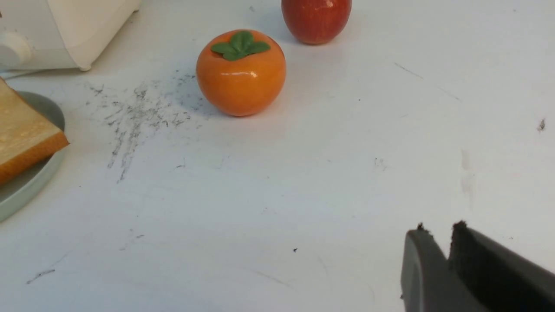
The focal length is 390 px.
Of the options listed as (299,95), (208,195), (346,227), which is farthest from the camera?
(299,95)

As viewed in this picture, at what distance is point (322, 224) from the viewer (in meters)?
0.28

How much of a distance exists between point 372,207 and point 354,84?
164 millimetres

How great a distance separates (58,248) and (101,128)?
5.24 inches

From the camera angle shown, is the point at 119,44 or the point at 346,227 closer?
the point at 346,227

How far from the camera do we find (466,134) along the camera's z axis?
339 millimetres

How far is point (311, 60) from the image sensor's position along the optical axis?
44.5 centimetres

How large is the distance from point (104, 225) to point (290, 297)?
0.15 m

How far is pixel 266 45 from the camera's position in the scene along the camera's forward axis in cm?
35.2

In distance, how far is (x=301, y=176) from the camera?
1.027 feet

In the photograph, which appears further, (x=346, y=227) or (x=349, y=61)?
(x=349, y=61)

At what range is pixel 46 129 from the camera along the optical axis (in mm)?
311

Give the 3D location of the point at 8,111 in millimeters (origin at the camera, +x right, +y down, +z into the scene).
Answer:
(-223, -42, 317)

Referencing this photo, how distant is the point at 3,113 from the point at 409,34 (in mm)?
425

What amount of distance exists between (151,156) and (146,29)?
26.0cm

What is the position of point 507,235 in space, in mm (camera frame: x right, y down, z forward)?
(148, 48, 264)

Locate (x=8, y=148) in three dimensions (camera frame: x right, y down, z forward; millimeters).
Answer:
(-209, -11, 297)

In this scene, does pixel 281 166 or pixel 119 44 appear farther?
pixel 119 44

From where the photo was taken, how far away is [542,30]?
0.47 metres

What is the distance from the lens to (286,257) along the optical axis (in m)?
0.26

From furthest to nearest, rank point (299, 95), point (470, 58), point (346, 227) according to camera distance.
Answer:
point (470, 58) → point (299, 95) → point (346, 227)

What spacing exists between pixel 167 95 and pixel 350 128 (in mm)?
191

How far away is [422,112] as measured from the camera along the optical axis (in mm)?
365
